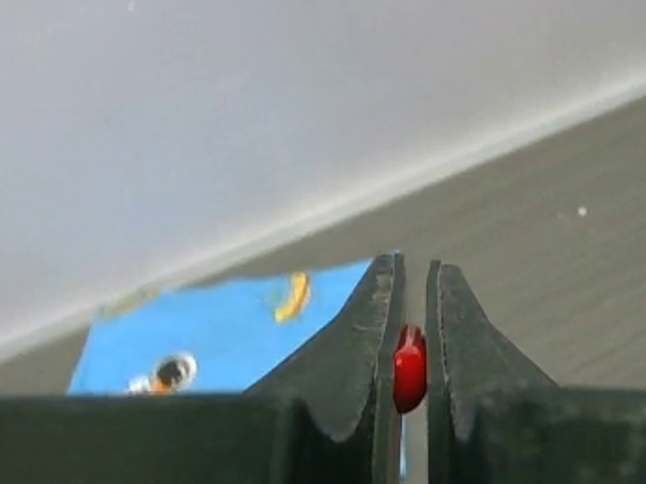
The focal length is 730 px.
Prompt: What's the length of the vector from the surface at (110,308) to the surface at (362,127)?
Response: ~26.8 centimetres.

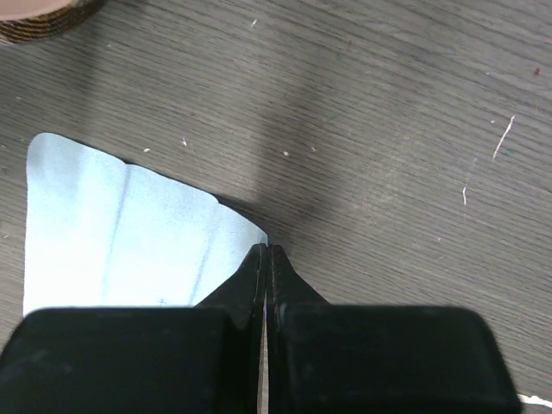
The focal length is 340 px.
Prompt: What's the length of the vector from the surface at (201,368) to the surface at (423,303)?
Response: ~16.0 centimetres.

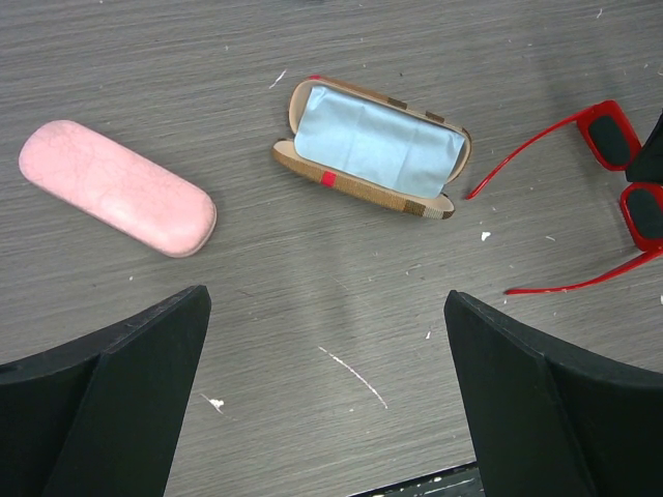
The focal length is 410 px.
Prompt: What's the length of the vector from the surface at (6,290) to the surface at (185,455)?
Response: ~20.0 centimetres.

